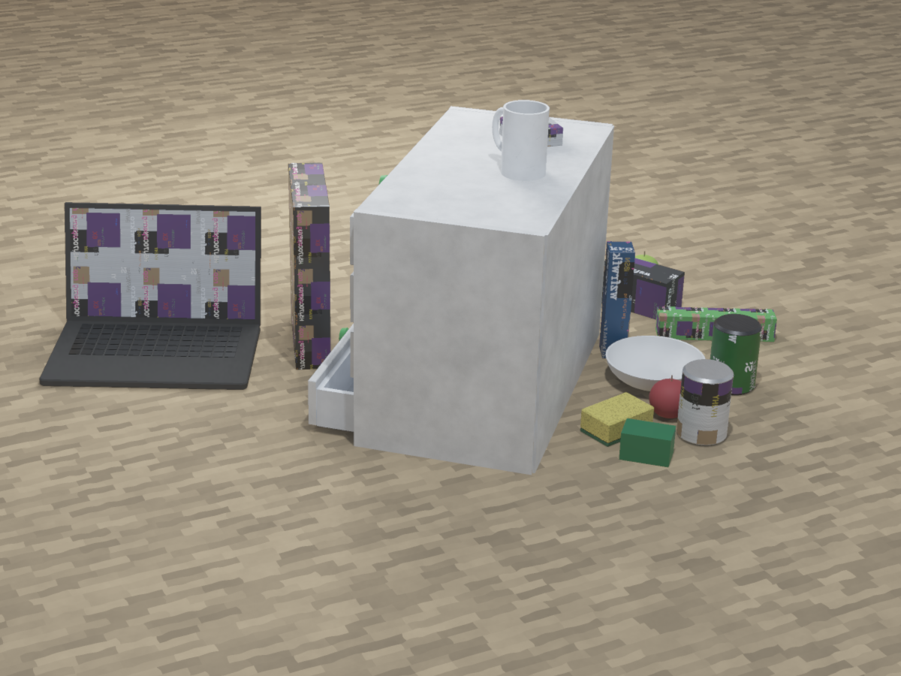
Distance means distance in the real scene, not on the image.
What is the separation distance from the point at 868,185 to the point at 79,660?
2.11 m

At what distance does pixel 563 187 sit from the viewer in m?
2.33

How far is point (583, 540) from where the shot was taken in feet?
7.14

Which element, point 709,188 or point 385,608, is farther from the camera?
point 709,188

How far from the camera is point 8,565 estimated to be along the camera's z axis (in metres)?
2.09

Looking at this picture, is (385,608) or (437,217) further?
(437,217)

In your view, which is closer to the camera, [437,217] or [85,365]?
[437,217]

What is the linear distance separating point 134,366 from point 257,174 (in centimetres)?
91.2

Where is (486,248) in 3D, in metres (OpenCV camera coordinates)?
(0.049, -0.119, 2.197)

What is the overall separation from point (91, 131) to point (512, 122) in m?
1.56

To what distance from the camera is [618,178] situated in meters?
3.43

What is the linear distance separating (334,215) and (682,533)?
4.069 feet

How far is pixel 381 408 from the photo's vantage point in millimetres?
2348

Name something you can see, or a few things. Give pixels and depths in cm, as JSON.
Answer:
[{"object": "can", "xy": [737, 348], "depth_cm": 252.0}, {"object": "mug", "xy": [522, 139], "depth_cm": 232.7}]

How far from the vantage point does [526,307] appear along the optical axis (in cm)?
221.7

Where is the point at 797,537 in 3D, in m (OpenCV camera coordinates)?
(0.464, 0.267, 2.196)

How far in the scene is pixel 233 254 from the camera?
8.855 feet

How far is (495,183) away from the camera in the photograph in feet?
7.68
